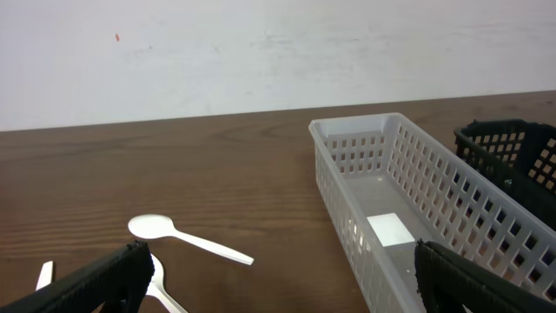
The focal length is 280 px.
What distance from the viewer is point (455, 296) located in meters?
0.07

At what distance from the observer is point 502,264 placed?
24.7 cm

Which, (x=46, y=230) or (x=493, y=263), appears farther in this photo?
(x=46, y=230)

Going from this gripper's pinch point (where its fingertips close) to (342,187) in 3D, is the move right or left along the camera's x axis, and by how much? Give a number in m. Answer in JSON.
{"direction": "right", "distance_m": 0.056}

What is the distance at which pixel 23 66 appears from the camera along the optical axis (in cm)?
50.6

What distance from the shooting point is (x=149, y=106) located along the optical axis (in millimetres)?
572

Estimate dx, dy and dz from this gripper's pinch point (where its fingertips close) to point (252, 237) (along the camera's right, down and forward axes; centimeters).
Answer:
(-3.0, 5.6, 21.9)

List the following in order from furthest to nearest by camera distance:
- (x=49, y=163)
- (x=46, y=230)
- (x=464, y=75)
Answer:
(x=464, y=75) → (x=49, y=163) → (x=46, y=230)

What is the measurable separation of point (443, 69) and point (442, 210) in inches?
16.94

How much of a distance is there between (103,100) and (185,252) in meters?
0.42

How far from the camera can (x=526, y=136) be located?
345 millimetres

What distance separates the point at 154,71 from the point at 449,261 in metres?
0.58

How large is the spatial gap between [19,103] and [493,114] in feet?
3.09

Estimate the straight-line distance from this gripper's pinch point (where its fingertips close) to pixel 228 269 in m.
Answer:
0.21

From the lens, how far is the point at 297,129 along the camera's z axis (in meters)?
0.54

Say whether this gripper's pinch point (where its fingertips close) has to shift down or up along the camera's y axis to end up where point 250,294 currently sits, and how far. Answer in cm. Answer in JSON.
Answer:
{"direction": "down", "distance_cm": 9.2}

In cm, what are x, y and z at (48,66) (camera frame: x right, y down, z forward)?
(-42.5, -16.6, 51.1)

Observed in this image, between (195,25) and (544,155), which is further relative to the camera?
(195,25)

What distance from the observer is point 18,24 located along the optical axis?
1.548ft

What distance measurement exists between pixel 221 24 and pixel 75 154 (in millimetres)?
340

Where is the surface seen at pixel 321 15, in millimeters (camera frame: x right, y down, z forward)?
(77, -263, 520)

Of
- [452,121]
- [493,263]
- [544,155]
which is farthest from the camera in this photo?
[452,121]

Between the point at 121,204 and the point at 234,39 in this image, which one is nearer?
the point at 121,204

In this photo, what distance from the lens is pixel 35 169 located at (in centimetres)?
44.3

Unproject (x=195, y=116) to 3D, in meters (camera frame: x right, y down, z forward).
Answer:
(-0.180, -0.085, 0.597)

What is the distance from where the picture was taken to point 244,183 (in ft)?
1.31

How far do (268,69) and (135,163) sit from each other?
0.979 ft
